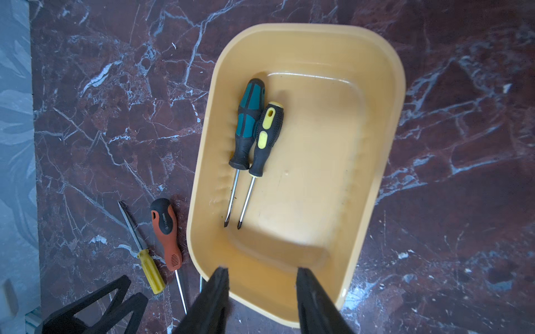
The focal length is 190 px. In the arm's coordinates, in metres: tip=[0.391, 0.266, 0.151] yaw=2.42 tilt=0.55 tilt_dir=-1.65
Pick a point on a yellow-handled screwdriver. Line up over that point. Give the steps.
Yellow-handled screwdriver: pixel (151, 272)
Spot straight below the gripper: (301, 209)
Gap right in the picture ≈ -0.235 m
Gap up in the picture ≈ -0.112 m
Picture right, in the arm's axes = (cos(yaw), sin(yaw)) = (cos(2.42), sin(2.42)) = (-0.751, 0.661)
Picture up, in the arm's axes = (-sin(yaw), cos(yaw)) = (-0.661, -0.751)
Move = gap right × picture right + gap up × picture up = -0.235 × (-0.751, 0.661) + (-0.112) × (-0.661, -0.751) = (0.251, -0.071) m
Target = tip + move = (0.391, 0.266) + (0.251, -0.071) = (0.642, 0.195) m
Distance to move = √(0.251² + (-0.071)²) = 0.261 m
Lined up to begin with (within 0.02 m)? 0.261 ≥ 0.02, so no
